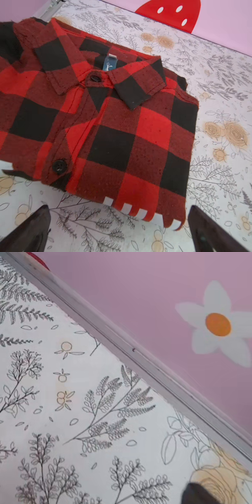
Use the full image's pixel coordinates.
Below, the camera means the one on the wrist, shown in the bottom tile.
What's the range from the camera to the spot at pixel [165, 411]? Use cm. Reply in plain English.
Looking through the camera, the spot at pixel [165, 411] is about 25.6 centimetres away.
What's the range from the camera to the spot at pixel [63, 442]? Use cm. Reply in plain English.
Looking through the camera, the spot at pixel [63, 442] is about 21.7 centimetres away.
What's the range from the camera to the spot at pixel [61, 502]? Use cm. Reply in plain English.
Looking through the camera, the spot at pixel [61, 502] is about 19.9 centimetres away.
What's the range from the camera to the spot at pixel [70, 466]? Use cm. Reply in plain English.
Looking through the camera, the spot at pixel [70, 466] is about 21.1 centimetres away.
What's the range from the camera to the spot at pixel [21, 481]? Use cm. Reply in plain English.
Looking through the camera, the spot at pixel [21, 481] is about 19.5 centimetres away.
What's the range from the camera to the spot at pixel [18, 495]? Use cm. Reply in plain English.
Looking through the camera, the spot at pixel [18, 495] is about 19.1 centimetres away.
